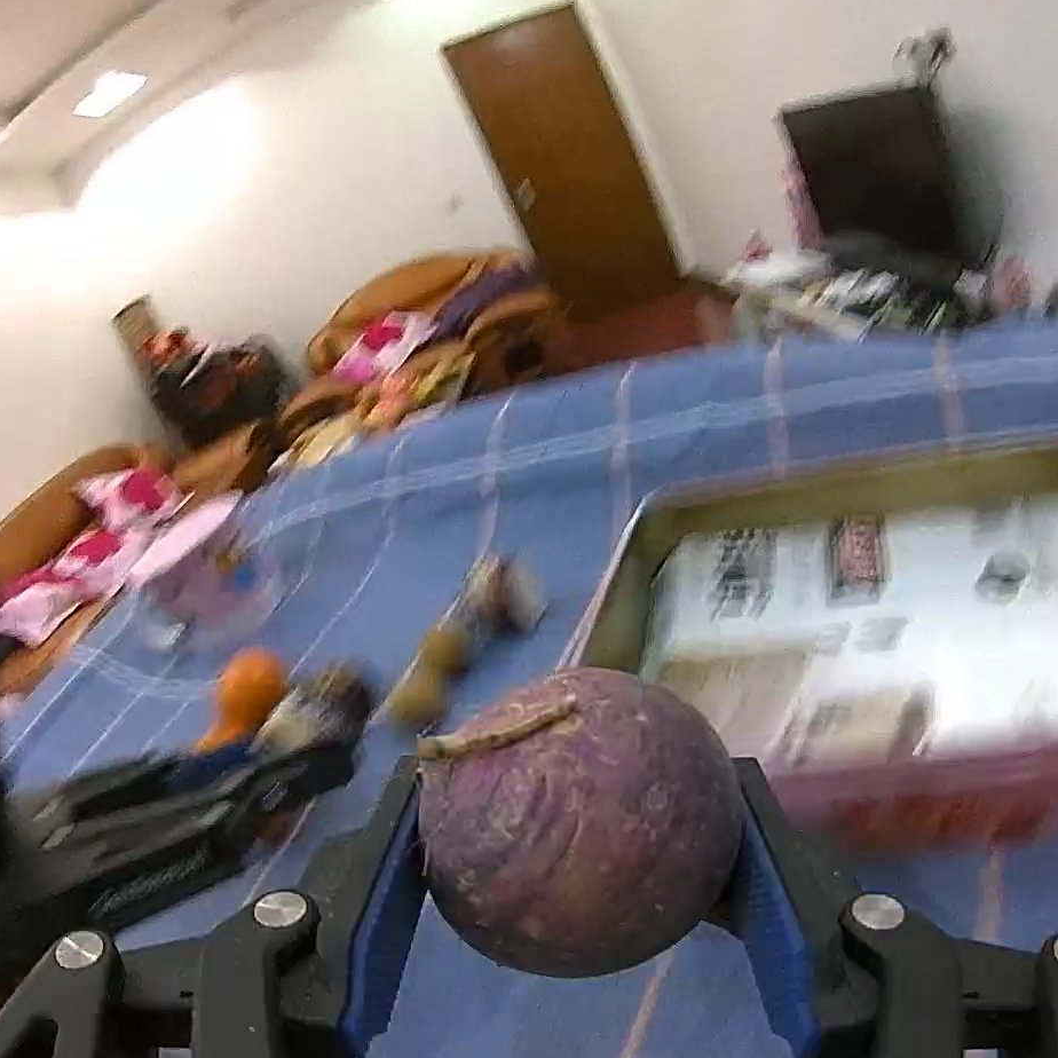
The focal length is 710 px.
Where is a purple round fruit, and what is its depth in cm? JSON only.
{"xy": [579, 819], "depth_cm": 8.4}
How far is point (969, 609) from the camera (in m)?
0.240
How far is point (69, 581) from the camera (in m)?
2.045
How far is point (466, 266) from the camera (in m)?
3.676
